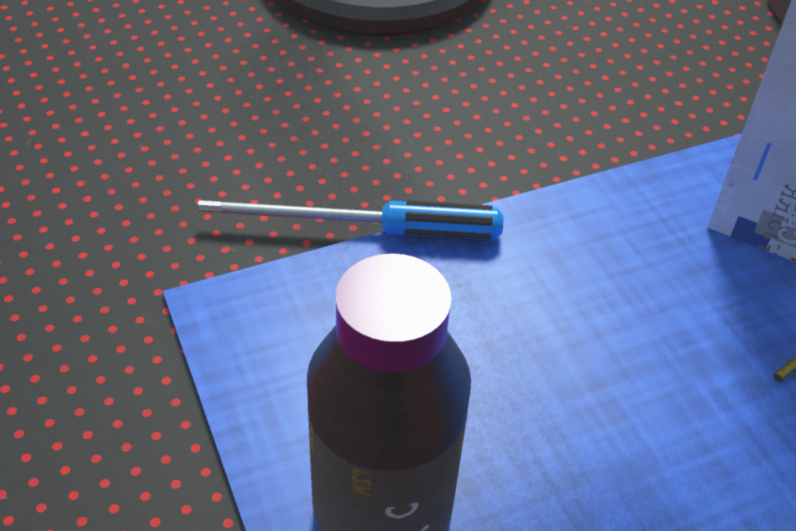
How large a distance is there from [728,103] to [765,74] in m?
0.133

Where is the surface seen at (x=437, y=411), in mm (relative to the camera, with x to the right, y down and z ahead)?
(11, 39, 274)

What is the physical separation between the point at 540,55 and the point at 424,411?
1.039 feet

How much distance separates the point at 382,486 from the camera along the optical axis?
0.287 meters

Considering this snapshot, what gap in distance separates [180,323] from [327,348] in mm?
141

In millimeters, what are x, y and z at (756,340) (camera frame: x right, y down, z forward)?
(145, 30, 408)

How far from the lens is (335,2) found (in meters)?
0.536

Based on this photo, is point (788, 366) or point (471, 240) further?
point (471, 240)

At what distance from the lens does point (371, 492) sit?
0.290 m

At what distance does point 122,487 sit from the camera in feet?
1.167

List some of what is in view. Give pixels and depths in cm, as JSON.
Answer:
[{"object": "bottle", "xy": [387, 402], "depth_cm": 26.7}]

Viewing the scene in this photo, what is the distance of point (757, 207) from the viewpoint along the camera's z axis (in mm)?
430

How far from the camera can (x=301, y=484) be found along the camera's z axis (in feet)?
1.167

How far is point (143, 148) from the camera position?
1.567 feet

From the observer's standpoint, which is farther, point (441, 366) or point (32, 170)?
point (32, 170)

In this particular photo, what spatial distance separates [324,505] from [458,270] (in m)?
0.144

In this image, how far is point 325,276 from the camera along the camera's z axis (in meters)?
0.423

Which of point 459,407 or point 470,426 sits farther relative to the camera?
point 470,426
